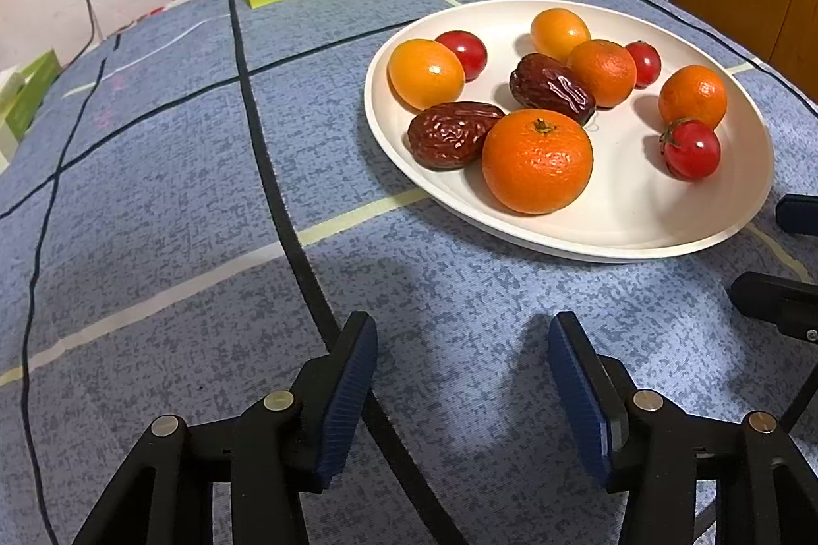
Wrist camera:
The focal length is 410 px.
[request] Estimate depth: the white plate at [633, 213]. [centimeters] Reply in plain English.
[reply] From the lens, the white plate at [633, 213] is about 15.1 cm away.
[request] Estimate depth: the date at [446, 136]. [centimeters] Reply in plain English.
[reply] From the lens, the date at [446, 136] is about 15.2 cm away.
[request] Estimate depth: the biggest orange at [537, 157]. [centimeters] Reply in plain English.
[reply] From the lens, the biggest orange at [537, 157] is about 13.0 cm away.
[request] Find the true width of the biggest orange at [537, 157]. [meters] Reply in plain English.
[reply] For the biggest orange at [537, 157], the width is 0.038 m.
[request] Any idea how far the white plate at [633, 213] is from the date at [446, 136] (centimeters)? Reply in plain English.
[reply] From the white plate at [633, 213] to the date at [446, 136] it is 7.9 cm.
